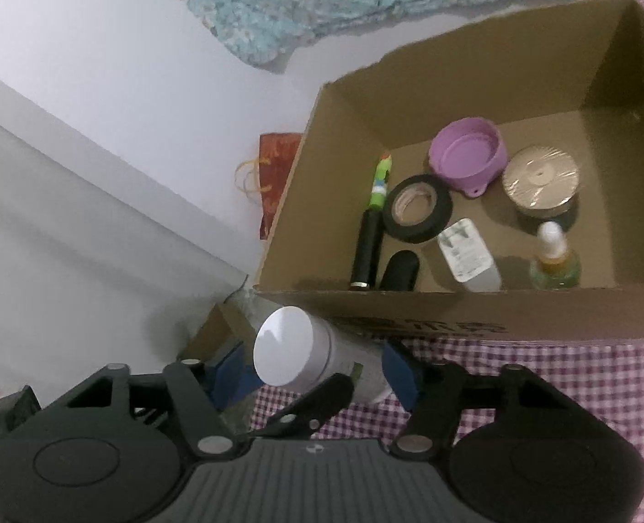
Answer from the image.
- depth difference (pixel (416, 163) farther than pixel (329, 328)): 130 millimetres
- sensor-to-pixel (39, 318) distance: 735 millimetres
- pixel (375, 87) z distance from camera: 289 millimetres
